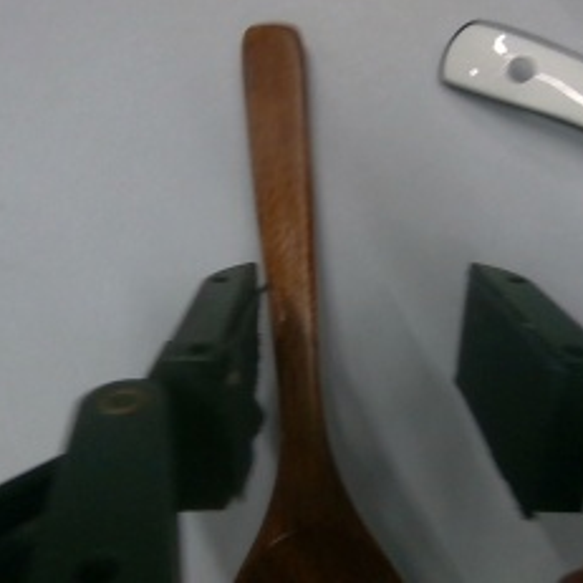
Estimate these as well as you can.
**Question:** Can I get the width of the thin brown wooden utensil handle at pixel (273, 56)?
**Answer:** 11 mm

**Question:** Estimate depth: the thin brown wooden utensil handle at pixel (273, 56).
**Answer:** 140 mm

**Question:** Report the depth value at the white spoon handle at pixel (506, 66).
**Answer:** 131 mm

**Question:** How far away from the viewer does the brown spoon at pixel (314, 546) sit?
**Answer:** 108 mm

